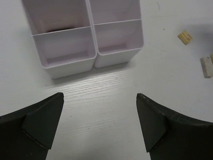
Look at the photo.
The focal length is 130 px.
Is the tray at column 93, row 50 on the gripper's line, within 2 inches? Answer yes or no.
yes

Is the gripper going to be short of the tray at column 93, row 50 even after moving 3 inches in the direction it points? Answer yes or no.
yes

In which direction and by how much should the end effector translate sideways to align with the beige eraser at column 207, row 67? In inches, please. Count right as positive.
10.9

